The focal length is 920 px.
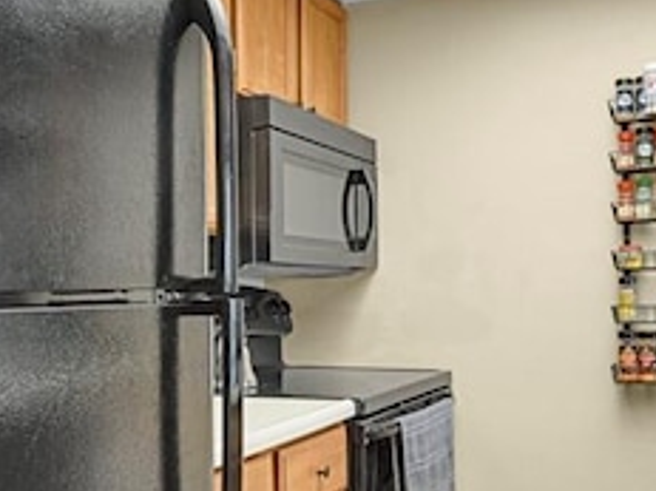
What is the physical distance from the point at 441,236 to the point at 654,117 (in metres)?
0.74

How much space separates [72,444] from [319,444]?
4.41 feet

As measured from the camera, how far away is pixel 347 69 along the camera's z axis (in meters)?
3.26

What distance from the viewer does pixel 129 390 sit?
91 centimetres

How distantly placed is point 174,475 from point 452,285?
217 centimetres

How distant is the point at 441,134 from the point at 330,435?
1293 millimetres

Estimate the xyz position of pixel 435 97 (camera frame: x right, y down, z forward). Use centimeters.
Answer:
(35, -48, 313)

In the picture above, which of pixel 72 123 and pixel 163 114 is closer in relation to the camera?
pixel 72 123

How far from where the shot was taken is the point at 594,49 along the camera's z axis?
9.63ft

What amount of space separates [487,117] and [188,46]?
2.13m

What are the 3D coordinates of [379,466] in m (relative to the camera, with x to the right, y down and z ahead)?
(0.13, 0.58, 2.37)

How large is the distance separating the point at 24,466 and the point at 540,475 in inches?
95.3

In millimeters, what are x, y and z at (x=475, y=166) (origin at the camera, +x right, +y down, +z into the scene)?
(479, -254, 3065)

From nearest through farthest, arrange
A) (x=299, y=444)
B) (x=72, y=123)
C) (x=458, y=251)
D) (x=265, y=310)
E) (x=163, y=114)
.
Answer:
(x=72, y=123)
(x=163, y=114)
(x=299, y=444)
(x=265, y=310)
(x=458, y=251)

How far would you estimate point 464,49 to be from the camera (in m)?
3.10

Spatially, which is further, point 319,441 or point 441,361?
point 441,361

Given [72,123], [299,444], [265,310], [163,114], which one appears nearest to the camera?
[72,123]

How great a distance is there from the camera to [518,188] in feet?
9.86

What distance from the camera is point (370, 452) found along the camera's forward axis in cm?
233

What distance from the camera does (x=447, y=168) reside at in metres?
3.10

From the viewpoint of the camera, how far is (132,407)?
35.8 inches

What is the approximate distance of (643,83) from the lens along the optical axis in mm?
2800
